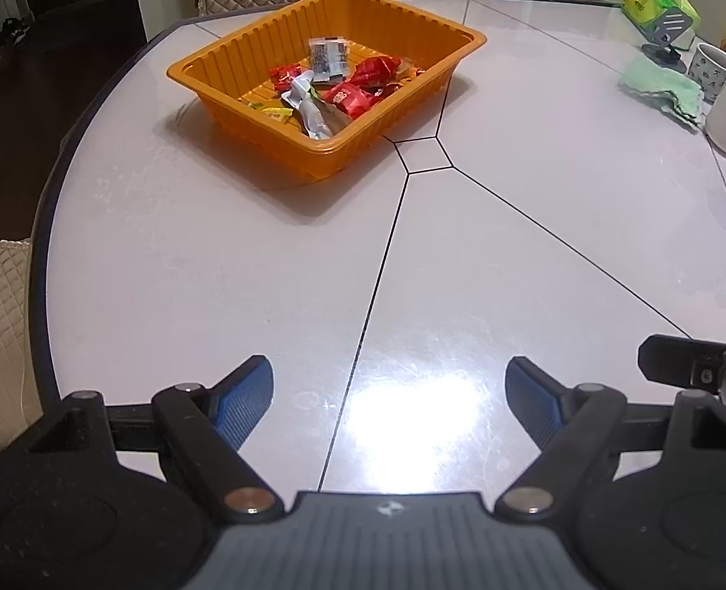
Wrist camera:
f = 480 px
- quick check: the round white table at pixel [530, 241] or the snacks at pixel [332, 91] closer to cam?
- The round white table
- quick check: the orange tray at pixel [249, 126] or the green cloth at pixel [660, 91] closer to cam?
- The orange tray
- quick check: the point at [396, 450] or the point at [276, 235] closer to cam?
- The point at [396, 450]
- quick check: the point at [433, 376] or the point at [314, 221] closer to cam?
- The point at [433, 376]
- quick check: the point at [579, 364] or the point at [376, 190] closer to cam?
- The point at [579, 364]
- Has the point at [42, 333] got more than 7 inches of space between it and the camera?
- Yes
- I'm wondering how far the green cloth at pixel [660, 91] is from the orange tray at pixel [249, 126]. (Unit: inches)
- 20.2 inches
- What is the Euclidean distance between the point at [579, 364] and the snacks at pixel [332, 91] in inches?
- 13.7 inches
